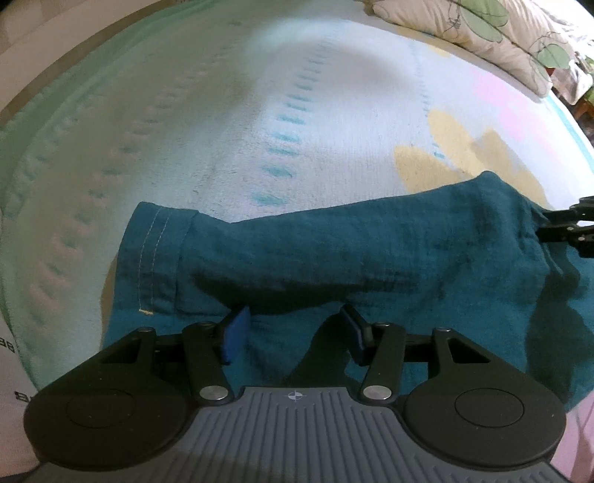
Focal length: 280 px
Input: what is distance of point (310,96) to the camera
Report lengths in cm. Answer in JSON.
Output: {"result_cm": 28.3}
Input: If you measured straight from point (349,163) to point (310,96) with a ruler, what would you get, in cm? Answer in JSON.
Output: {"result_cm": 11.1}
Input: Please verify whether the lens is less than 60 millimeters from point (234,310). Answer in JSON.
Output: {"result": false}
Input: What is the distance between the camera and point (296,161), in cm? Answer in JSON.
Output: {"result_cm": 23.2}
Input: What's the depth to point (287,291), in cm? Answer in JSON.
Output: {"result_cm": 13.7}
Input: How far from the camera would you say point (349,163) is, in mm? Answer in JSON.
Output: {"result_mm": 239}
